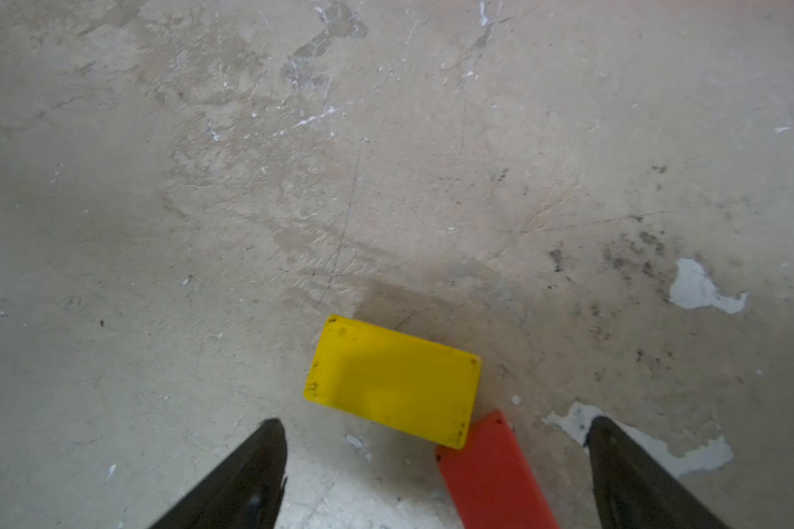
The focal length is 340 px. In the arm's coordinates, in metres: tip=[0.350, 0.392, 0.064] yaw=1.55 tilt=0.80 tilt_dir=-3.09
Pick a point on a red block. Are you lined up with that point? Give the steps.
Red block: pixel (497, 484)
Going straight down, the gripper lands at: (436, 427)
Gap right in the image ≈ 0.020 m
Gap up in the image ≈ -0.020 m
Image right, in the arm's axes = (cos(yaw), sin(yaw)) = (cos(1.55), sin(1.55)) = (0.021, 1.000)
Image up, in the arm's axes = (-sin(yaw), cos(yaw)) = (-1.000, 0.021)
Move = gap right × image right + gap up × image up = 0.020 × (0.021, 1.000) + (-0.020) × (-1.000, 0.021) = (0.020, 0.020) m
New position = tip + move = (0.350, 0.392) + (0.020, 0.020) = (0.370, 0.412) m
Length of the move = √(0.020² + 0.020²) = 0.028 m
Lined up (within 0.02 m)? 0.028 ≥ 0.02, so no
